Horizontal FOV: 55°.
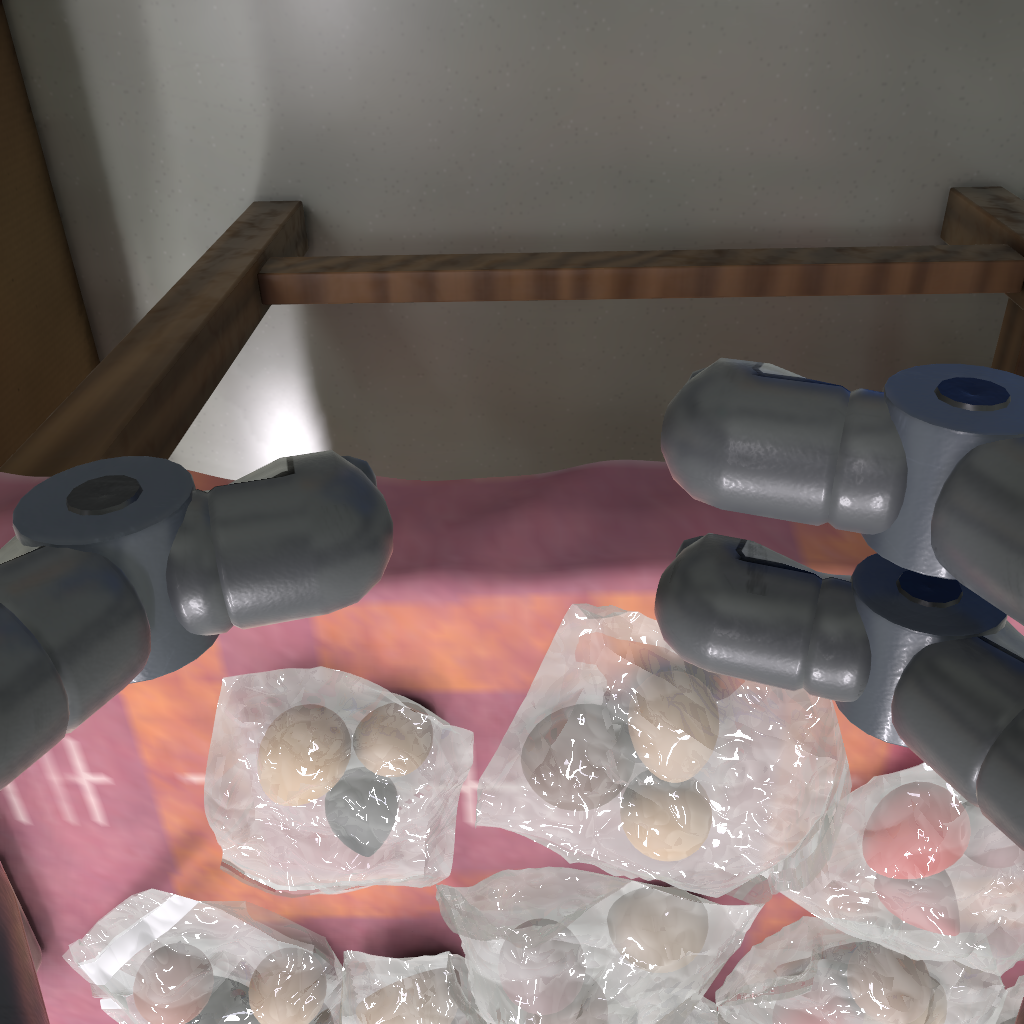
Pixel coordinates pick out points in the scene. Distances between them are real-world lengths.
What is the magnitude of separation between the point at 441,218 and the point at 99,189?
0.372 metres

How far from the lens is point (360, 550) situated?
0.107 meters

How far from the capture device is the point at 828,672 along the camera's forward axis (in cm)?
10.7

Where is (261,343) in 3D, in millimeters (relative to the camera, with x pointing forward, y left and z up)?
(1151, 295, 198)

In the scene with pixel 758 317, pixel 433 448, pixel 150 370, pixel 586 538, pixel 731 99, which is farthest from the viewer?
pixel 433 448

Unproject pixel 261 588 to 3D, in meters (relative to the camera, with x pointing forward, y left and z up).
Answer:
(0.104, 0.027, -0.008)

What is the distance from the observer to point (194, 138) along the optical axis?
103.0 centimetres

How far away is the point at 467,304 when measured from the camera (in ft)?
3.669

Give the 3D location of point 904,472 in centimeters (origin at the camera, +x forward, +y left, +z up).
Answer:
(9.3, -3.7, 0.4)

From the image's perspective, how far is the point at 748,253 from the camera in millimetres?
900

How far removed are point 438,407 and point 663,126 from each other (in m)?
0.408

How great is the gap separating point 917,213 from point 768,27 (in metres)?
0.257

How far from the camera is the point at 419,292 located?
89.4cm

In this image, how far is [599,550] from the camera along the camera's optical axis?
42.2cm

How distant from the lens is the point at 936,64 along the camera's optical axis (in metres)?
0.971

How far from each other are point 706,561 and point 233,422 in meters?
1.161

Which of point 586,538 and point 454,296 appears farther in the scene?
point 454,296

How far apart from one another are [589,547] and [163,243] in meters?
0.850

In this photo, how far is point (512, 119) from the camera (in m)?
1.010

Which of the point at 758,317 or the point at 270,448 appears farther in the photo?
the point at 270,448

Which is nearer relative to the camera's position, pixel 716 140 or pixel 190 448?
pixel 716 140

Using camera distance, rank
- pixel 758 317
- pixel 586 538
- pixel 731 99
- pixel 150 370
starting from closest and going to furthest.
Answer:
pixel 586 538 → pixel 150 370 → pixel 731 99 → pixel 758 317

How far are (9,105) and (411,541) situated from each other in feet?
2.697
